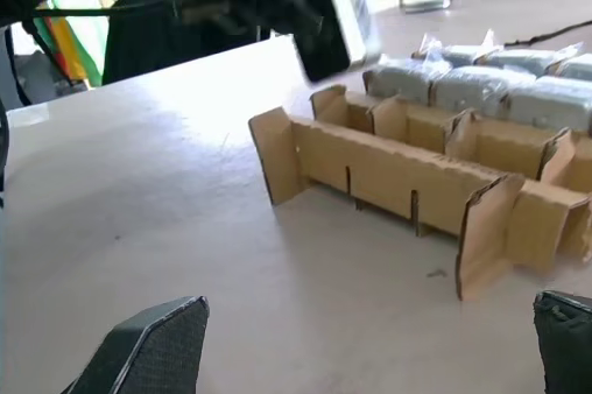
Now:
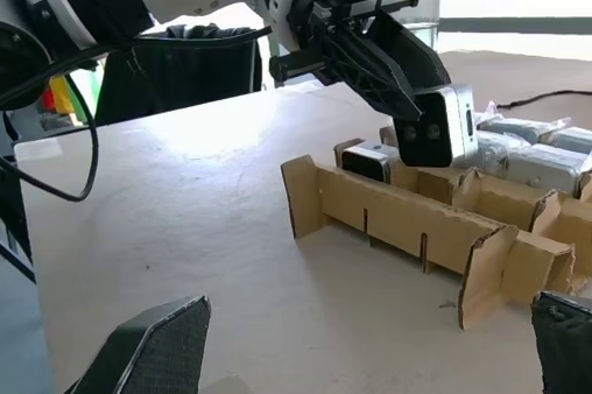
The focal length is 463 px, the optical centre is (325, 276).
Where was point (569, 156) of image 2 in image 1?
[582, 88]
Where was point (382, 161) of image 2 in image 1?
[366, 109]
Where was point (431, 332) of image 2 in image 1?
[415, 306]
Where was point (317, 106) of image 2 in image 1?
hidden
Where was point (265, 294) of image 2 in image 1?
[235, 265]
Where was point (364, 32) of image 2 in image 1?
out of view
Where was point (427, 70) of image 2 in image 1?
out of view
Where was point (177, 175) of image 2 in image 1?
[162, 136]
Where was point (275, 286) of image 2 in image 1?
[248, 256]
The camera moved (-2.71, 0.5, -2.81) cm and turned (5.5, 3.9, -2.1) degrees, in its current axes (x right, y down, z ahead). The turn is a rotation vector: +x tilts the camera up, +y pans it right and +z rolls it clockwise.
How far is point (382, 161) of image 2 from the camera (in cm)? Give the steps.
Same point in image 1: (366, 109)
Lens distortion: small
With the camera's turn undone = (366, 109) rotated by (-5.5, -3.9, 2.1) degrees = (339, 159)
Shift in x = 339 − 382 = -43 px
Pixels from centre = 339 − 325 = 14 px
Depth = (focal length × move right − pixels from centre × move ahead) / shift = (463 × (-2.71) − 14 × (-2.81)) / (-43) = (-1254.73 − (-39.34)) / (-43) = -1215.39 / (-43) = 28.3 cm
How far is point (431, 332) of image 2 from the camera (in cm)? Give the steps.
Same point in image 1: (415, 306)
Lens distortion: small
With the camera's turn undone = (415, 306) rotated by (-5.5, -3.9, 2.1) degrees = (382, 353)
Shift in x = 382 − 431 = -49 px
Pixels from centre = 382 − 325 = 57 px
Depth = (focal length × move right − pixels from centre × move ahead) / shift = (463 × (-2.71) − 57 × (-2.81)) / (-49) = (-1254.73 − (-160.17)) / (-49) = -1094.56 / (-49) = 22.3 cm
